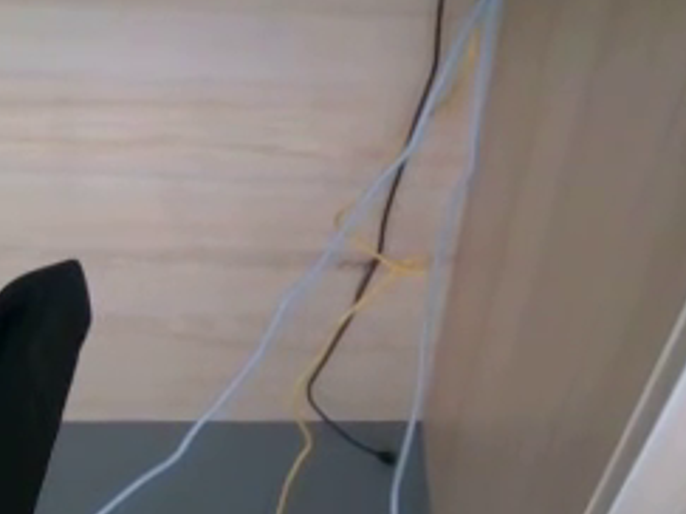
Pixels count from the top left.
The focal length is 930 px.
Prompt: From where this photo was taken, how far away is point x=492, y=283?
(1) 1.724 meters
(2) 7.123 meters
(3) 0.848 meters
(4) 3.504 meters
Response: (3)

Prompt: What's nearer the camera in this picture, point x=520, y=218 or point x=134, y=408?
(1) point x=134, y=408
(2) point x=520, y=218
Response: (2)

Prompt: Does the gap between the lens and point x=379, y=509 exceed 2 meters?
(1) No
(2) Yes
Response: (1)

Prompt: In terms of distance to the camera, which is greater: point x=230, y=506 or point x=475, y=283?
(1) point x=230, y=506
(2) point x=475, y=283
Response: (1)

